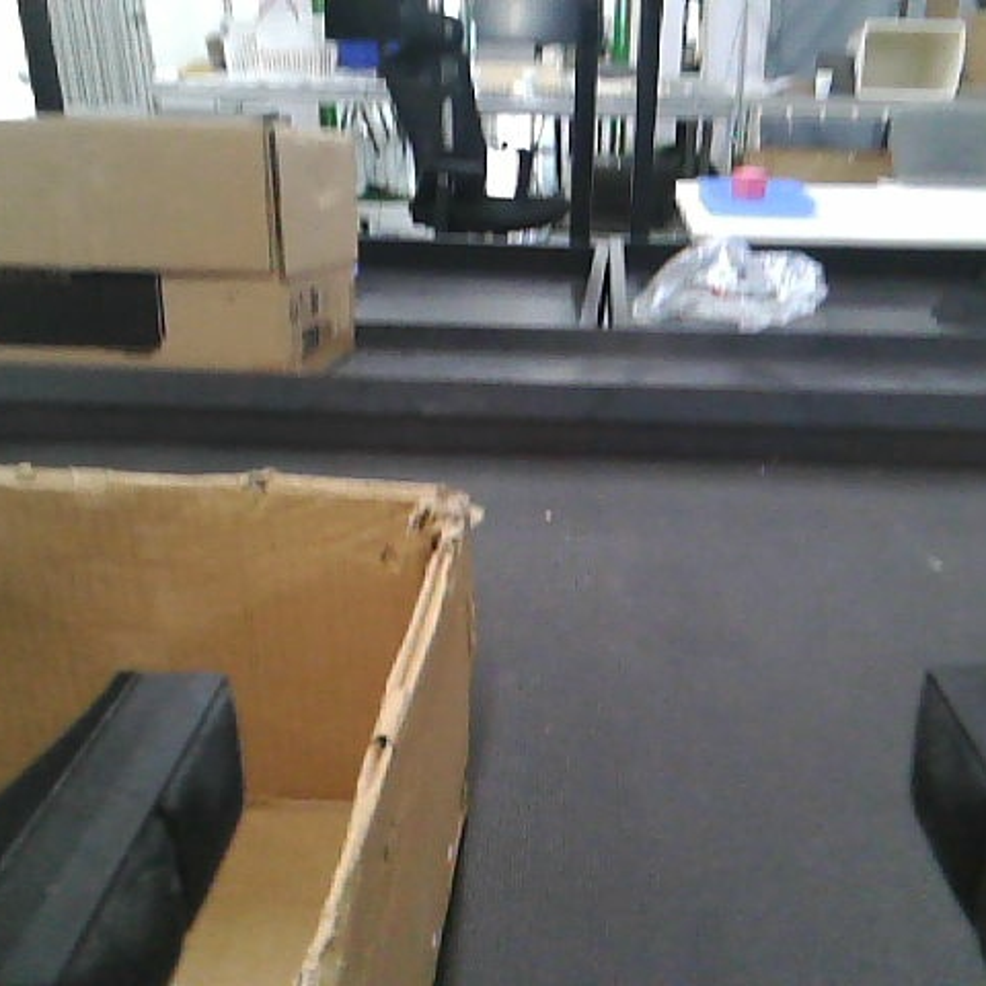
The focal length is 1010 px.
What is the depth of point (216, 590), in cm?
47.6
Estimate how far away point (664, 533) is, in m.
0.816
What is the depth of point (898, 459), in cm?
93.8
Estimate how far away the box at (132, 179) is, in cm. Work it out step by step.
Actual size: about 12.5 cm
Endpoints: (130, 270), (134, 120)
Size in the image = sqrt((134 - 130)^2 + (270 - 120)^2) = 150 px
Depth = focal length * actual size / size in the image = 1010 * 12.5 / 150 = 84.2 cm
